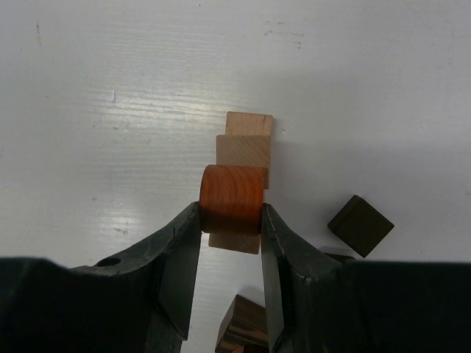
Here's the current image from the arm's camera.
(1) The dark brown wooden cube near x=358, y=224 is where the light tan stepped wooden block near x=247, y=151 has to end up. Which way does it move, left or right?
Solution: right
(2) How should the light tan stepped wooden block near x=247, y=151 be displaced, using the camera's left/right, up/down and forward/back directions, so that it sits where the rounded reddish-brown wooden block near x=231, y=193 is? (Unit: centimetres)
Solution: left by 0.8 cm, then down by 2.2 cm, then back by 1.6 cm
(3) Up or down: where is the dark brown wooden cube near x=358, y=224 in the image relative to the light tan stepped wooden block near x=247, y=151?
Solution: down
(4) Does pushing the gripper 3.4 cm ahead make its fingertips undershoot the dark brown wooden cube near x=358, y=224?
Solution: no
